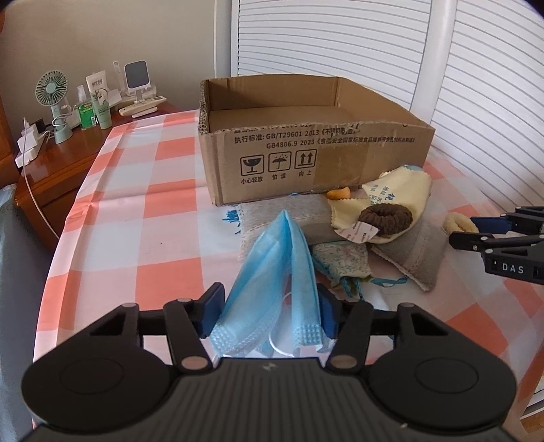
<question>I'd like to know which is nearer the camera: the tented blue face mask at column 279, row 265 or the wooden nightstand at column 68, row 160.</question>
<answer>The tented blue face mask.</answer>
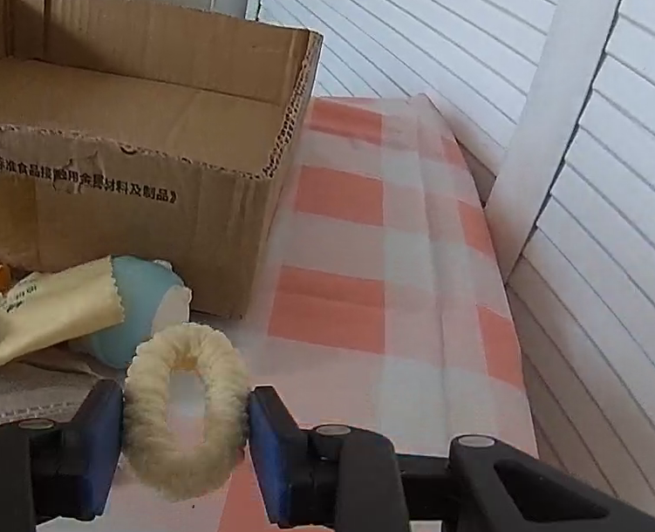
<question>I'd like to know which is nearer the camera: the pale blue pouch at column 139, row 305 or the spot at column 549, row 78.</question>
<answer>The pale blue pouch at column 139, row 305.</answer>
